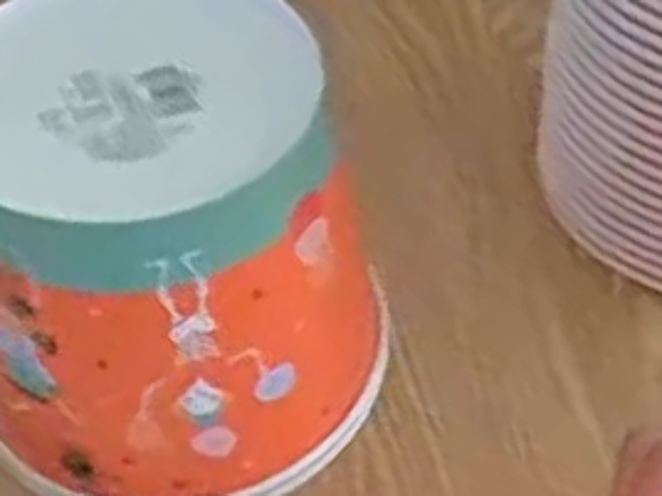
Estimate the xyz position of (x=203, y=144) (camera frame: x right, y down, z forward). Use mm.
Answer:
(-40, -33, 446)

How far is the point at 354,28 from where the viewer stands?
0.72m

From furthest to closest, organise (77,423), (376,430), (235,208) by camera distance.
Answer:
1. (376,430)
2. (77,423)
3. (235,208)

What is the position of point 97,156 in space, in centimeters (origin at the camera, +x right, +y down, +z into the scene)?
(-7.4, -2.9, 45.0)

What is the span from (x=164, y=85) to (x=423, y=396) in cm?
16.6

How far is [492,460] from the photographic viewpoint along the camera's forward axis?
1.747 ft

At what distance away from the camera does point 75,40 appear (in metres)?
0.49

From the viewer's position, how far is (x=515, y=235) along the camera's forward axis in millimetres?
614

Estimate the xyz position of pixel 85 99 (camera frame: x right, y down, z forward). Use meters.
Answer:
(-0.082, -0.049, 0.470)

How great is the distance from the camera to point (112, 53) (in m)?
0.48

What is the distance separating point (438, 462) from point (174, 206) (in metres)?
0.17

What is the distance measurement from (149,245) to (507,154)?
26.1 cm

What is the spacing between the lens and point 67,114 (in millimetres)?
466

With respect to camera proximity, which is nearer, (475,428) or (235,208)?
(235,208)

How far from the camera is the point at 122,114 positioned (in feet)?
1.53

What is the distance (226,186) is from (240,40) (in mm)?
74

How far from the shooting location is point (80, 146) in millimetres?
453

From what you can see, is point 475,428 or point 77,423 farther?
point 475,428

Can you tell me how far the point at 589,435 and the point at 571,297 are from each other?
7.2 centimetres

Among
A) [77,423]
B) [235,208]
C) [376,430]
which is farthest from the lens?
[376,430]

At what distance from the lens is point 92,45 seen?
486 mm

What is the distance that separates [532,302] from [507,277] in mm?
19
